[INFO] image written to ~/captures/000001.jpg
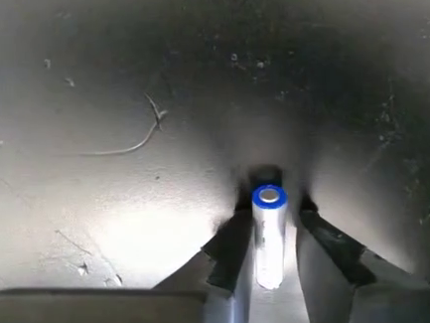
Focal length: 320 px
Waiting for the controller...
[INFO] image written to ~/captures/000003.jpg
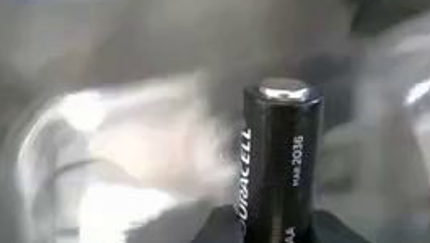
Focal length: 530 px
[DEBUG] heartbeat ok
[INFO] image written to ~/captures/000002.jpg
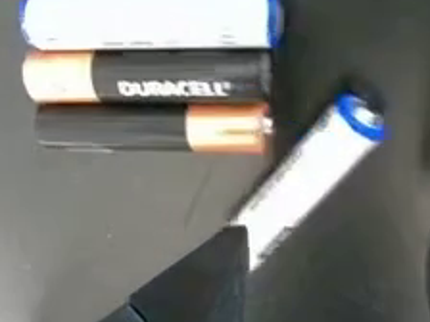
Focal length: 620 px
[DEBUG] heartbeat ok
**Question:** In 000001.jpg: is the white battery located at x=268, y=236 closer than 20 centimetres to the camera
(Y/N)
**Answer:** Y.

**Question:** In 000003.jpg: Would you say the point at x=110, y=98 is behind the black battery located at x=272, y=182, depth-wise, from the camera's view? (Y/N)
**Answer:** Y.

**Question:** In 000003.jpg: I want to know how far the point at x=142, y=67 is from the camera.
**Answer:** The distance between the lens and the point at x=142, y=67 is 26 centimetres.

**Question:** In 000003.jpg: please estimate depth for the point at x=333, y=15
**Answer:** In camera coordinates, the point at x=333, y=15 has a depth of 27 centimetres.

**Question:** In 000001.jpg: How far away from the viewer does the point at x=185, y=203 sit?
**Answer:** The distance between the camera and the point at x=185, y=203 comes out to 11 centimetres.

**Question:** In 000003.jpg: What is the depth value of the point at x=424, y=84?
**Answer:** The distance between the camera and the point at x=424, y=84 comes out to 26 centimetres.

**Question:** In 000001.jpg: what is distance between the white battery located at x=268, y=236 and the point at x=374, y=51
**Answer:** The actual distance between the white battery located at x=268, y=236 and the point at x=374, y=51 is close to 6 centimetres.

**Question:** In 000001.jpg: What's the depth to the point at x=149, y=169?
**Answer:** In camera coordinates, the point at x=149, y=169 has a depth of 10 centimetres.

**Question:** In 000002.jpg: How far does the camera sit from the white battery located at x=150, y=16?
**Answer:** The z-distance from the camera to the white battery located at x=150, y=16 is 10 centimetres.

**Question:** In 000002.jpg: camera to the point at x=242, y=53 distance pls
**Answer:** The range from the camera to the point at x=242, y=53 is 10 centimetres.

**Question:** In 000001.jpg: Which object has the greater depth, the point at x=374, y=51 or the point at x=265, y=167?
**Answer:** Between the point at x=374, y=51 and the point at x=265, y=167, the more distant from the lens is the point at x=265, y=167.

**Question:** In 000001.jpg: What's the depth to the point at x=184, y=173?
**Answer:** The camera sees the point at x=184, y=173 at a depth of 10 centimetres.

